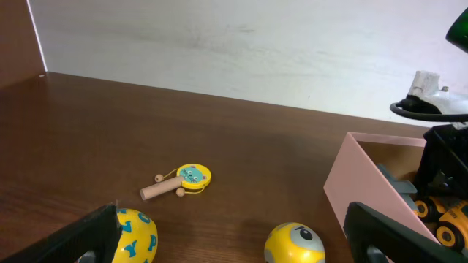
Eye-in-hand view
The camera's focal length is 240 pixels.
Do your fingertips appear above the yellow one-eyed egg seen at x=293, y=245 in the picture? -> yes
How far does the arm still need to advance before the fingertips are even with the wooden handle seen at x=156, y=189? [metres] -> 0.17 m
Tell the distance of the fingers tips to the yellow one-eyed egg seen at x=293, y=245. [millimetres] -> 149 mm
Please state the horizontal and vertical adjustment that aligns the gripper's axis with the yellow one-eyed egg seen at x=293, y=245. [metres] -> right by 0.05 m, down by 0.12 m
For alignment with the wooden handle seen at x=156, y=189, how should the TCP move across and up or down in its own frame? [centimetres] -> left by 10 cm, down by 13 cm
